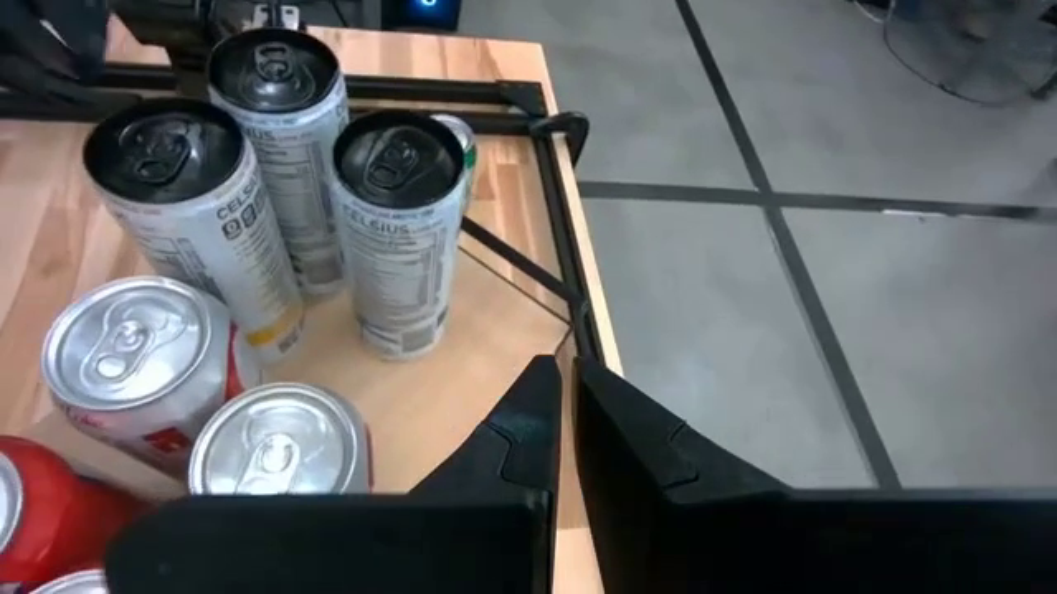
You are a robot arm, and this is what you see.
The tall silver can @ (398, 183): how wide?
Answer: approximately 0.050 metres
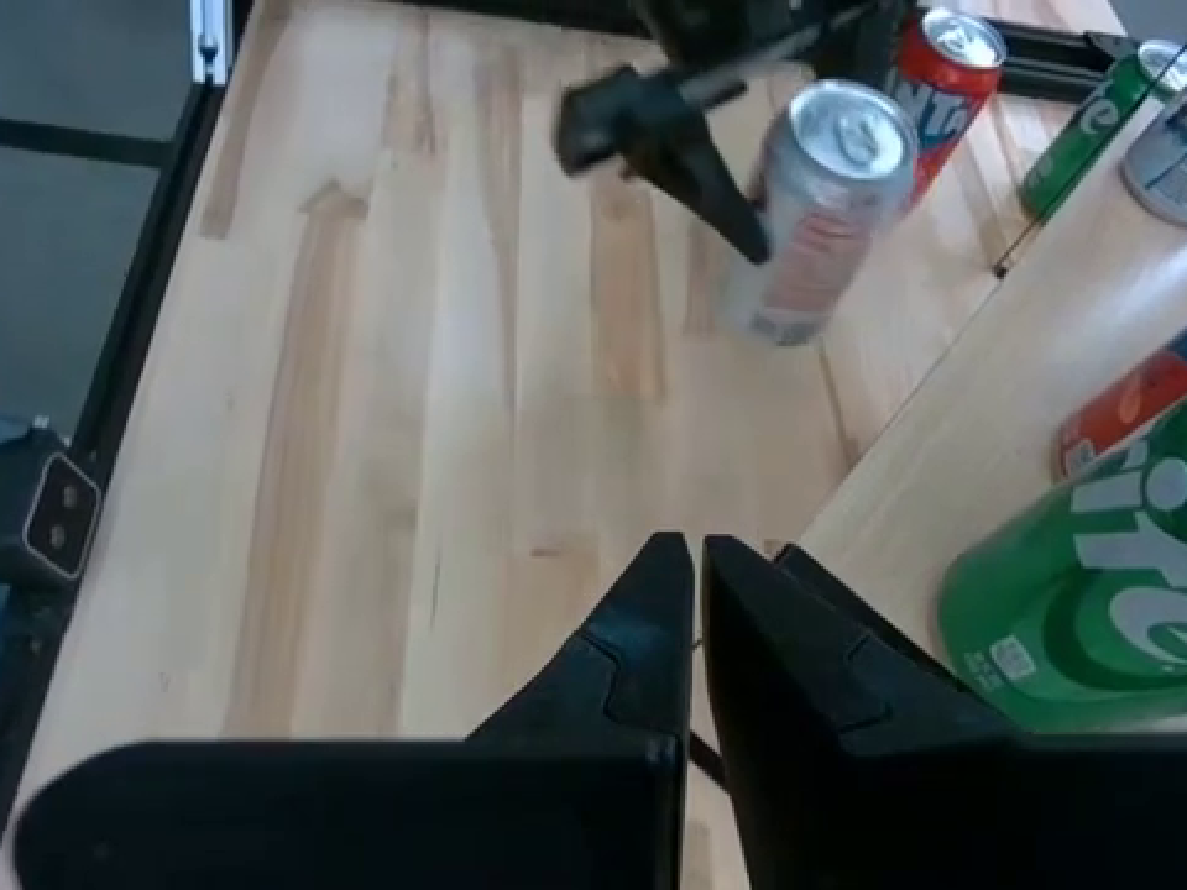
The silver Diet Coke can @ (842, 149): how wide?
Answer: approximately 0.057 metres
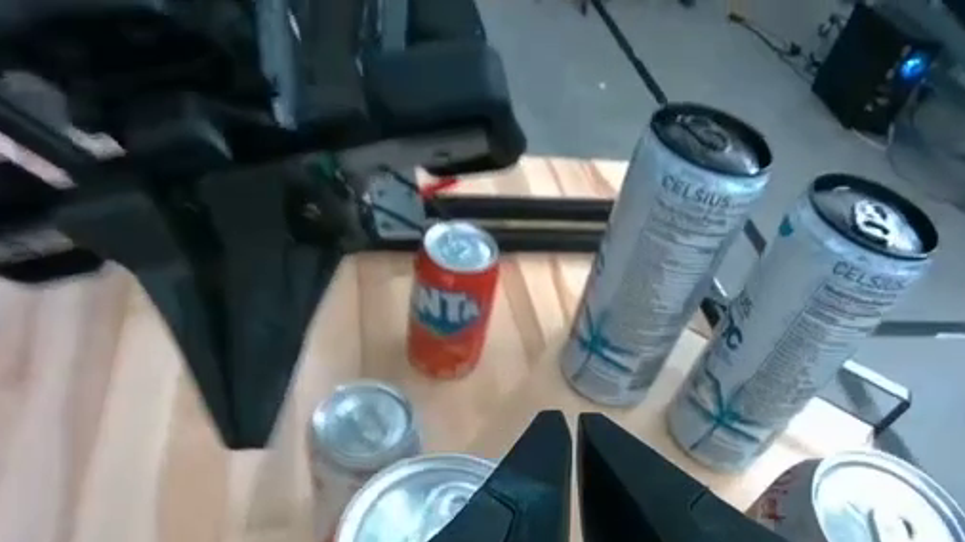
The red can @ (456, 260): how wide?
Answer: approximately 0.060 metres
